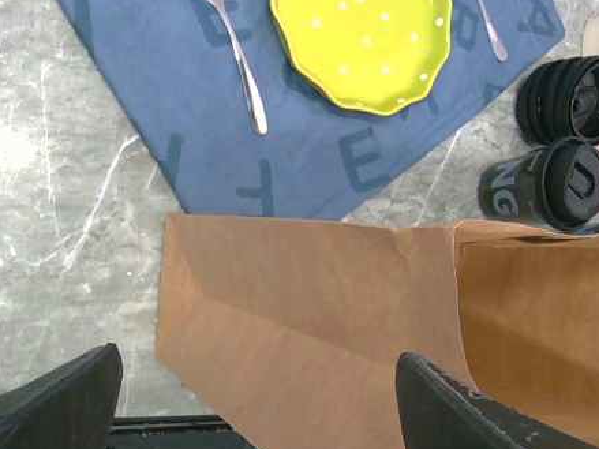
Prompt: Should the camera pan left to bring the cup to the centre of the shot?
(1) yes (2) no
Response: 2

Prompt: Turning the photo upside down by flipping it top to bottom, on which side would the blue lettered cloth at <157, 41> appear, left or right?
(1) left (2) right
Response: 1

